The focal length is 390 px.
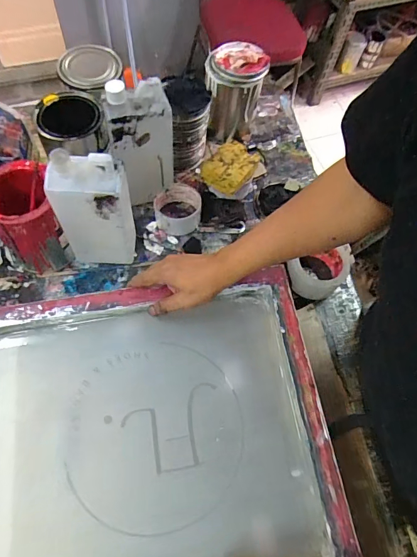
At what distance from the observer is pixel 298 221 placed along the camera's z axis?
1.613 ft

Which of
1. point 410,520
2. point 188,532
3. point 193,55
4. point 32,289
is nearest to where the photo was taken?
point 188,532

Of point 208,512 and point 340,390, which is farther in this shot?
point 340,390

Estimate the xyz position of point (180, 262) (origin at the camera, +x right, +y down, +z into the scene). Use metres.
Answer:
(-0.039, -0.023, 0.549)

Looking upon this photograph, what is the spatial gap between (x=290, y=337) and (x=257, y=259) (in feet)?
0.406

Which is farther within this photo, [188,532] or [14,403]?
[14,403]

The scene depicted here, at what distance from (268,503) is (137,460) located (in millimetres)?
177

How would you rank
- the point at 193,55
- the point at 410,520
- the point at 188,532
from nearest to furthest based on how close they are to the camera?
the point at 188,532, the point at 410,520, the point at 193,55

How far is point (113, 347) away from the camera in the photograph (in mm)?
578

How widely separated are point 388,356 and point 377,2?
1.986m

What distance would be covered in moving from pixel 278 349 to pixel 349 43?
2.048 metres

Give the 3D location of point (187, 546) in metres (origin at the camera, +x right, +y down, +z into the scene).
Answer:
(-0.026, 0.325, 0.473)

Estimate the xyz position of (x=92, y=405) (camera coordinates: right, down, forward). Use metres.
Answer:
(-0.161, 0.177, 0.543)

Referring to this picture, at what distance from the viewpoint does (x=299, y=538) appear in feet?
1.561

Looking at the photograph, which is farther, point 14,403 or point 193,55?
point 193,55

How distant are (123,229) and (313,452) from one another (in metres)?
0.405

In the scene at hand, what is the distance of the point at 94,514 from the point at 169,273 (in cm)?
32.2

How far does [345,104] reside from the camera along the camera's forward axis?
2212 millimetres

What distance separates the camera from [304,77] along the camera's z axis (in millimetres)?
2081

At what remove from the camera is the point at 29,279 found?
0.652 m

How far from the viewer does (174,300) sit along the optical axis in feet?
1.788

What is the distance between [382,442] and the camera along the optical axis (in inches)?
23.04

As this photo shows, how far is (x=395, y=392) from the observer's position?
1.997 ft
